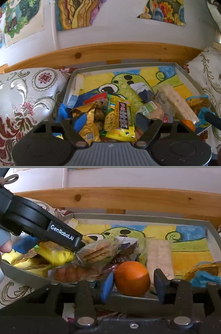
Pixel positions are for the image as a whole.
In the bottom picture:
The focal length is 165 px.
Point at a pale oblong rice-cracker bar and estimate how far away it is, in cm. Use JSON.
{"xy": [159, 256], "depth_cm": 22.1}
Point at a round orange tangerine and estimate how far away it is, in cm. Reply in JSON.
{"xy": [132, 278], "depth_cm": 13.0}
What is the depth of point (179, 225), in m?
0.37
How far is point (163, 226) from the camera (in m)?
0.37
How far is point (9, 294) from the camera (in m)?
0.20
